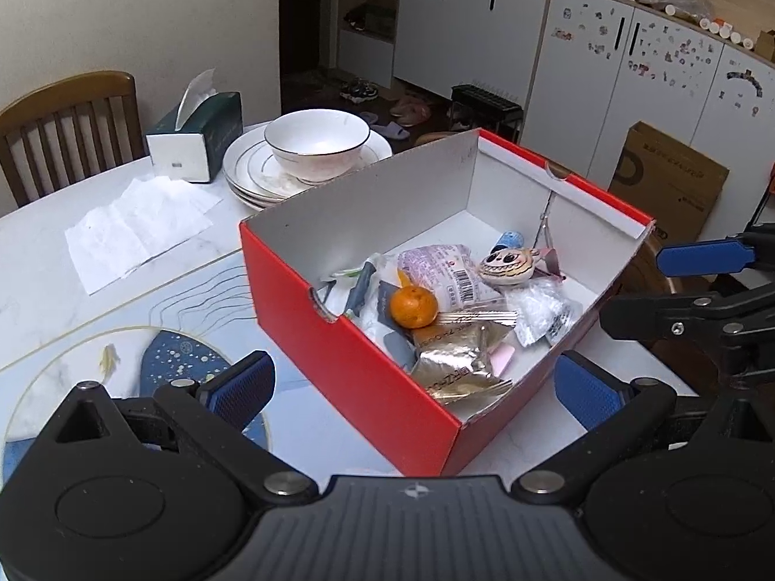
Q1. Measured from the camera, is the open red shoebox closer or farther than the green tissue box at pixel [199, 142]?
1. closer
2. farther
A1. 1.

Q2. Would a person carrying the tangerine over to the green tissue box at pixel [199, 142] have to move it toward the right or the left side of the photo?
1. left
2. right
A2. 1.

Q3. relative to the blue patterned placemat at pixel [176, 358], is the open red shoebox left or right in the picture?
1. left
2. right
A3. 2.

